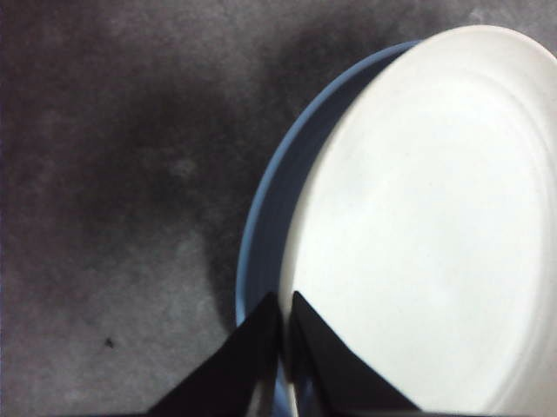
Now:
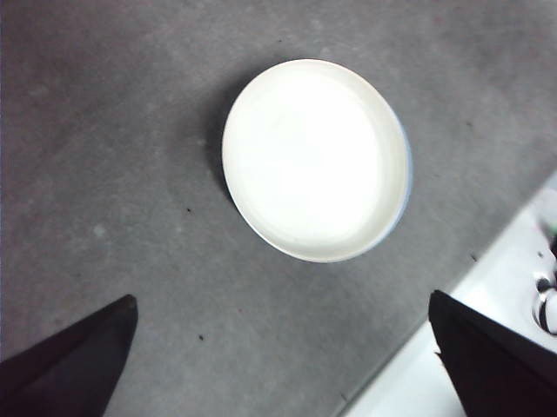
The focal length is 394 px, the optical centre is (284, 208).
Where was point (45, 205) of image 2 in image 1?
out of view
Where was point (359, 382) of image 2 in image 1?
out of view
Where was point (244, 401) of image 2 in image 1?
out of view
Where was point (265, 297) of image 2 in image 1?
out of view
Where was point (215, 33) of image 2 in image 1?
out of view
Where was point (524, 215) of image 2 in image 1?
out of view
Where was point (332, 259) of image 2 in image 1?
out of view
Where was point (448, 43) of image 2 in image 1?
out of view
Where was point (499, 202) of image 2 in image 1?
out of view
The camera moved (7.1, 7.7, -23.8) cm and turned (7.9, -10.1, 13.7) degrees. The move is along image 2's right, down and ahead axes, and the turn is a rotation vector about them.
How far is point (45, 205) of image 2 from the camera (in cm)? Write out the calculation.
Same point in image 1: out of view, so can't triangulate
Depth by eye ≈ 35.0 cm
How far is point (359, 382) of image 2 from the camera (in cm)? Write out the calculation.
Same point in image 1: out of view, so can't triangulate
Depth by eye ≈ 41.2 cm
